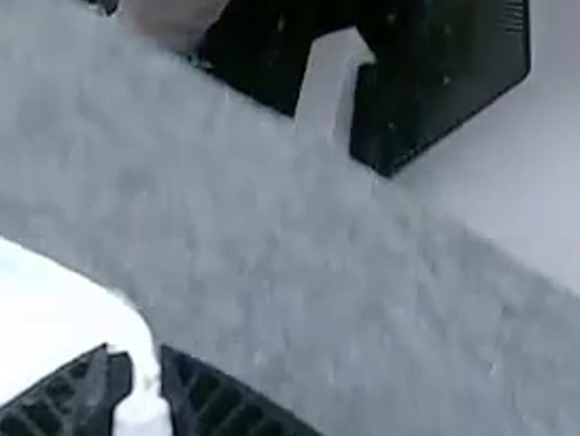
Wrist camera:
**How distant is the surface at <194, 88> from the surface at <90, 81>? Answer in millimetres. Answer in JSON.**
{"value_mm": 41}

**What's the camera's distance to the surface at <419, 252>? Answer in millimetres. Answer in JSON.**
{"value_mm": 381}

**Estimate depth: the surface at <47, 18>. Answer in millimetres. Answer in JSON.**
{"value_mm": 346}

